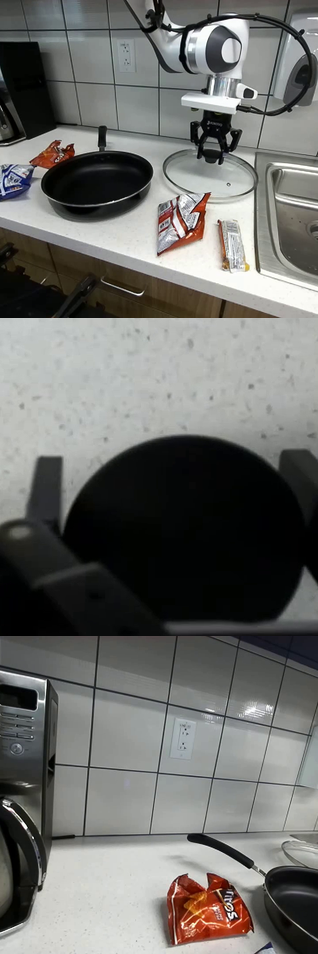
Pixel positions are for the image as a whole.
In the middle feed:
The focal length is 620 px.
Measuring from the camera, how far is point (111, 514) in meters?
0.148

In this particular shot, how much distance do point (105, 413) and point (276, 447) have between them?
0.211ft

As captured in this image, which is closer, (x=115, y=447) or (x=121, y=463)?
(x=121, y=463)

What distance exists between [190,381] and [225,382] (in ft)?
0.041

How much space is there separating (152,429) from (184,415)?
0.012 m

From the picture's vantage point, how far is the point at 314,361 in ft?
0.760

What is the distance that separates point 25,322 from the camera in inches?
8.26

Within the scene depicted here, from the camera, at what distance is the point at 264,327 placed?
0.225 metres

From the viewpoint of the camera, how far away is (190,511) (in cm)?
15.1

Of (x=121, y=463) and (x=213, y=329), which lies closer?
(x=121, y=463)

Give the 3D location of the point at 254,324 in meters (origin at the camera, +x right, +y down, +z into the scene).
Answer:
(0.033, -0.054, 0.224)

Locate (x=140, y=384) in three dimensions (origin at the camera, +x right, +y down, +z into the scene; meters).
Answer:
(-0.007, -0.033, 0.224)

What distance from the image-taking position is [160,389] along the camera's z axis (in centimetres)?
22.5

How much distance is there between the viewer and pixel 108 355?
218 mm

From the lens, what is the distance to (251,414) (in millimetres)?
234

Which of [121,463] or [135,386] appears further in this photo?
[135,386]

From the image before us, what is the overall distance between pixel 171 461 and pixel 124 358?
0.267ft
